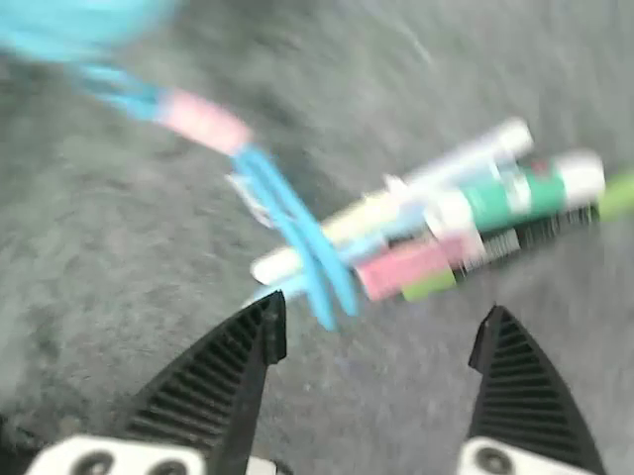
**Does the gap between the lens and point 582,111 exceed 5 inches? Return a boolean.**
true

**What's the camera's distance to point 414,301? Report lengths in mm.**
about 225 millimeters

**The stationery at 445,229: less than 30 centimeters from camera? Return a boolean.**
true

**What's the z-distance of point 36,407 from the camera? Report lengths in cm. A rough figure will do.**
about 22 centimeters

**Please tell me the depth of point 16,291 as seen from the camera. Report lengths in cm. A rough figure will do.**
about 21 centimeters

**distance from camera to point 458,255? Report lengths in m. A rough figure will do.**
about 0.22 meters

